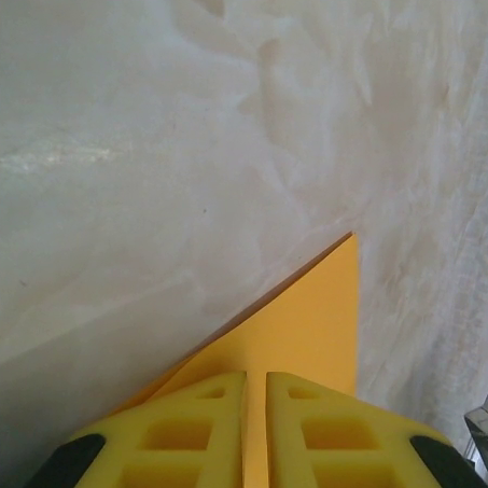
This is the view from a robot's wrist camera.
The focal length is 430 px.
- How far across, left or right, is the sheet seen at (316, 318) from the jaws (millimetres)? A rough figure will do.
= right: 18
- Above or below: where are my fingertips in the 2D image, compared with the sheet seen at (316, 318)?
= below
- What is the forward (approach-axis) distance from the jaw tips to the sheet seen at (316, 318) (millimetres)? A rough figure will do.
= 35
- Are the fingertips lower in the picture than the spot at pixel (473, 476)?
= no
